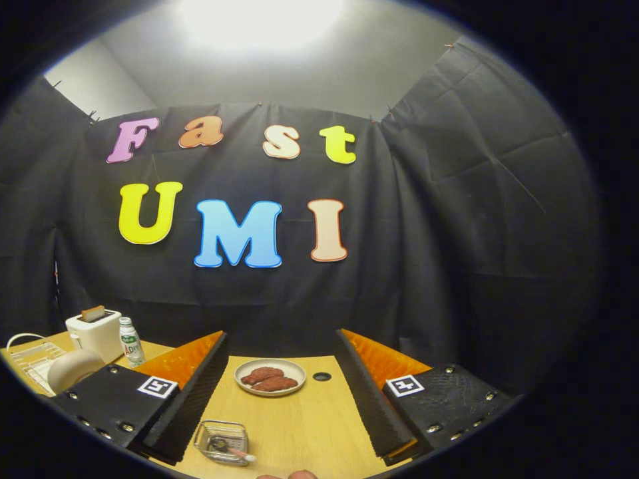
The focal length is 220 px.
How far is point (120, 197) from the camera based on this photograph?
635 millimetres

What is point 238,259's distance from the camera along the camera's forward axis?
0.80 meters

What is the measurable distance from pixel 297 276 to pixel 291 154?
0.63 meters

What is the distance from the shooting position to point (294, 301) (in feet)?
2.78

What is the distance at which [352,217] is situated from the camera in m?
0.97

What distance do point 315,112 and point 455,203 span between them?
90.0cm

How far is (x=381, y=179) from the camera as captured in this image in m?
1.02

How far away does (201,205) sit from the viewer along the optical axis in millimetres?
772

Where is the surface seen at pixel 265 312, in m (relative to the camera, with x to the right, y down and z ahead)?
(-0.206, 0.333, 0.804)

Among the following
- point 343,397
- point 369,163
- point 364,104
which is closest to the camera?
point 343,397

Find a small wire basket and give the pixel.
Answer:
(221, 441)

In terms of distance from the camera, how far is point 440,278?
2.576 ft

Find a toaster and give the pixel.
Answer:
[96, 332]

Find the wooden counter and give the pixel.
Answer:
[293,426]

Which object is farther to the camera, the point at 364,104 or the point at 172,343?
the point at 364,104

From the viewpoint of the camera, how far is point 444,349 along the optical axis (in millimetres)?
673

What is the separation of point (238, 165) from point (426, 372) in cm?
97.1

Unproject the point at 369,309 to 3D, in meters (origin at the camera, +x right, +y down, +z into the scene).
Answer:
(0.232, 0.353, 0.921)

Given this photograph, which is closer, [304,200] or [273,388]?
[273,388]

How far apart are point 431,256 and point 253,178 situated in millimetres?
836
